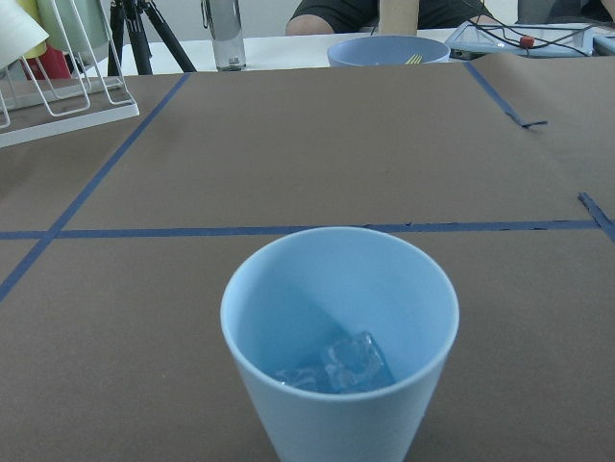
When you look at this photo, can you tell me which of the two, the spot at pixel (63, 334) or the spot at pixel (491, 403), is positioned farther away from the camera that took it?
spot at pixel (63, 334)

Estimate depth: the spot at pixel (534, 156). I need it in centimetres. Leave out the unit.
40.0

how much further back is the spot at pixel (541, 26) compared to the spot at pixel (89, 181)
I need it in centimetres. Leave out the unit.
67.1

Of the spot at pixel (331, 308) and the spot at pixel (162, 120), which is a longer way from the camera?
spot at pixel (162, 120)

